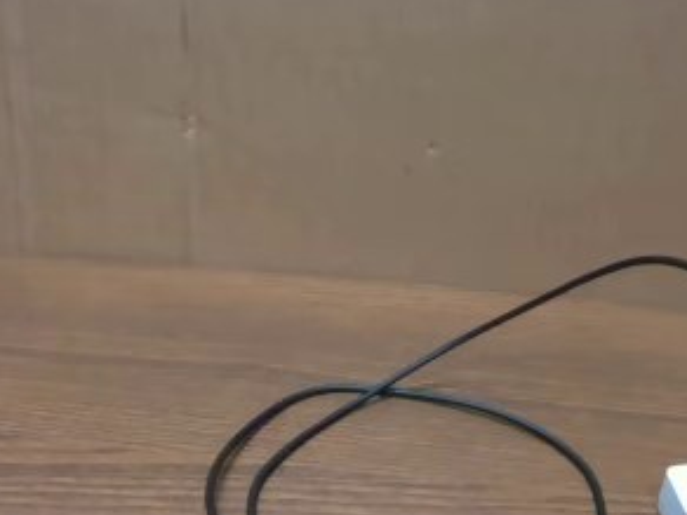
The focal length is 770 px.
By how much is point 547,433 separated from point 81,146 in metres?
0.426

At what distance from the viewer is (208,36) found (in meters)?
0.586

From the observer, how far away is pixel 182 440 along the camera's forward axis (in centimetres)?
42.4

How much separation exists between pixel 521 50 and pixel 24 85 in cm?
38.6

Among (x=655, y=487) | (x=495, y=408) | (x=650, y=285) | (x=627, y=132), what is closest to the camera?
(x=655, y=487)

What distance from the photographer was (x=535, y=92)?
57.7 centimetres

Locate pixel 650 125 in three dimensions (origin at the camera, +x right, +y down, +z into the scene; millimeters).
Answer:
(232, -99, 577)

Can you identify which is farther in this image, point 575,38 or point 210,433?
point 575,38

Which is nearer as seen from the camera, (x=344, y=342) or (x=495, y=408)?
(x=495, y=408)

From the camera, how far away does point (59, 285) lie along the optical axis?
0.602 metres

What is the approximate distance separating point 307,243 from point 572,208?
0.708 ft

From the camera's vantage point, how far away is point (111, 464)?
0.403 metres

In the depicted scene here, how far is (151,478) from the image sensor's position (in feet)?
1.287

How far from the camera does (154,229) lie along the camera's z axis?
0.645 metres

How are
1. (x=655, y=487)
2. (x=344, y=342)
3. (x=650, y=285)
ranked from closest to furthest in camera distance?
(x=655, y=487) → (x=344, y=342) → (x=650, y=285)

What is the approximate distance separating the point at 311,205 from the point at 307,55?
4.65 inches

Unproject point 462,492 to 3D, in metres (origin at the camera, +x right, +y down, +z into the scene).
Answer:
(0.062, 0.124, 0.394)

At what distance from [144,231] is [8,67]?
165 mm

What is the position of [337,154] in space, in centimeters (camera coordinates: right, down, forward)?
(-0.4, -8.1, 60.8)

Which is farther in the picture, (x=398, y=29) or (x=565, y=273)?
(x=565, y=273)

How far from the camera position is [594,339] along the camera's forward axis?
563 millimetres

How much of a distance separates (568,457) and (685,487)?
0.247 feet

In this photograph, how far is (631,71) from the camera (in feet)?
1.854
